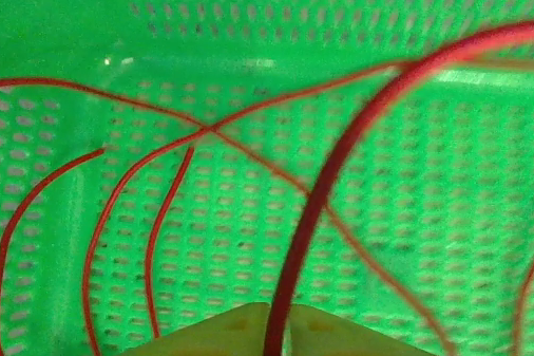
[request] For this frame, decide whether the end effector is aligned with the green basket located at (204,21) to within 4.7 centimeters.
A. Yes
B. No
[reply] B.
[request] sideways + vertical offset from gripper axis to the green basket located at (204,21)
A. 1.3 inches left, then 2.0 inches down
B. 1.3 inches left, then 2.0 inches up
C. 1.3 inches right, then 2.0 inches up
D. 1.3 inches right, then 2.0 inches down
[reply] B.
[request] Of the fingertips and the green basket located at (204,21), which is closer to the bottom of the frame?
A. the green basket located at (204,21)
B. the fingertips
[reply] B.
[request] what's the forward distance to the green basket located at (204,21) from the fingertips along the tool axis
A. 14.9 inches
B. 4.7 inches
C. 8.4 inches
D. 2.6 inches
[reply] B.
